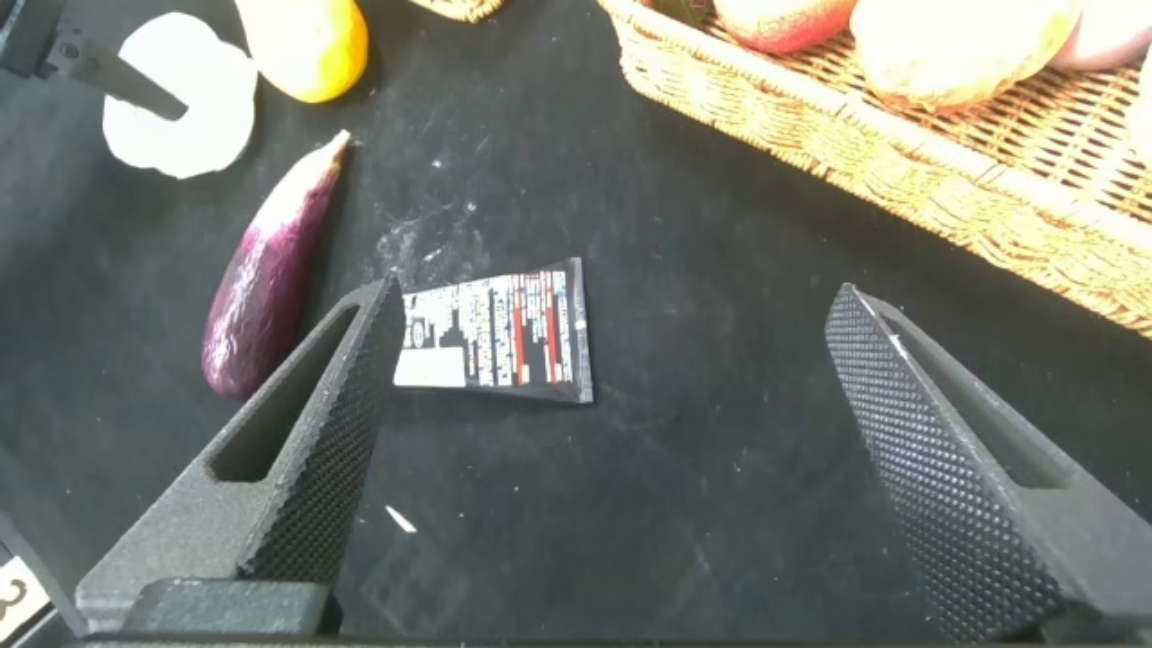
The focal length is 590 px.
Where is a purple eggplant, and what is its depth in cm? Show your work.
Location: (258, 305)
Opposite edges: (235, 398), (294, 166)
Apparent size = √((294 − 235)² + (398 − 166)²) = 239 px
Physical size ≈ 14.4 cm
Depth = focal length × physical size ÷ apparent size = 590 × 14.4 ÷ 239 = 35.5 cm
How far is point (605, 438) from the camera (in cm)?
29.2
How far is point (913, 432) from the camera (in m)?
0.095
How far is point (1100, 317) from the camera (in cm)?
23.9
